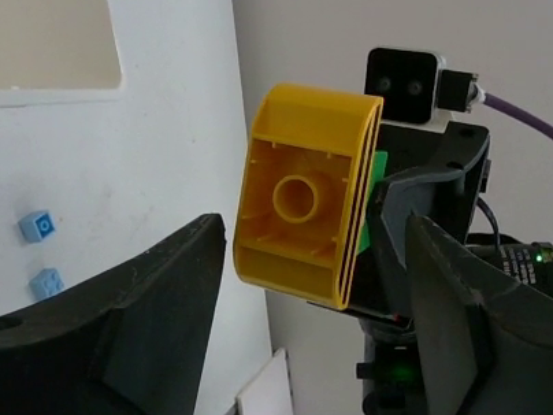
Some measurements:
Prompt: Judging by depth only, is the point at (403, 218) nearer to the viewer than the point at (23, 223)? Return JSON.
Response: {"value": true}

Prompt: distance from the point at (30, 134) to the point at (23, 223)? In millimeters, please. Return JSON.
Response: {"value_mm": 61}

Prompt: What is the depth value of the point at (30, 134)? In millimeters, please. Return JSON.
Response: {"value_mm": 374}

Prompt: Calculate the distance from the point at (337, 177) to the point at (259, 82). In millimeters, please. Return JSON.
Response: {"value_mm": 695}

Prompt: The point at (544, 193) — depth? In millimeters, please. Return JSON.
Response: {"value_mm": 709}

Prompt: So is the point at (259, 82) further from the camera than 2000 millimetres, would you say? Return JSON.
Response: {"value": false}

Prompt: The point at (310, 248) is how far from the point at (544, 193)? In millimeters, please. Return JSON.
Response: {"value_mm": 669}

